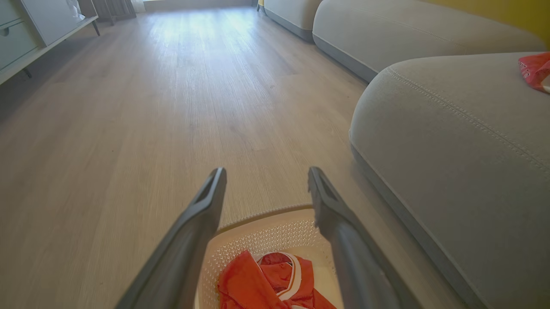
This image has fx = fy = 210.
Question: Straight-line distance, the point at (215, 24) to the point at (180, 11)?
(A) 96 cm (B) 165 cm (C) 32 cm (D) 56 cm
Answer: (A)

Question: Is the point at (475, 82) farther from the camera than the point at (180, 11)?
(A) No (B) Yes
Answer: (A)

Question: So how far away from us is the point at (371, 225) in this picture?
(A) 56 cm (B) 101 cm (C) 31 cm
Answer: (A)

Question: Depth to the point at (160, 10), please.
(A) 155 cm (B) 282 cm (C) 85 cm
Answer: (B)

